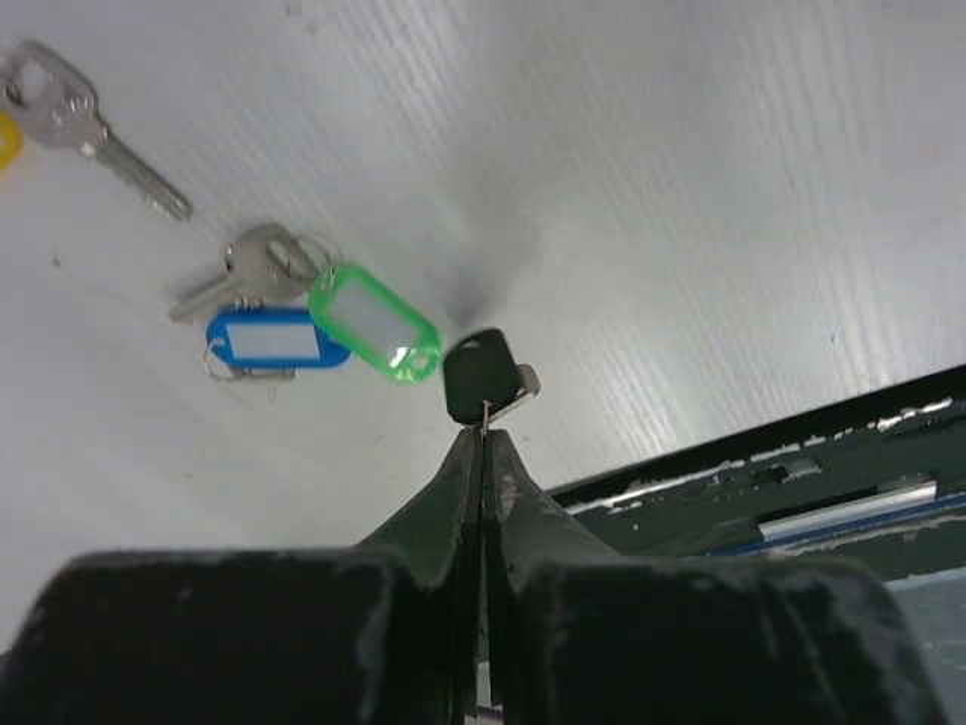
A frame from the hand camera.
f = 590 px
From the lens, the silver key at (58, 120) is about 155 mm away.
The length of the blue tag is about 41 mm.
The blue tag appears at a camera distance of 198 mm.
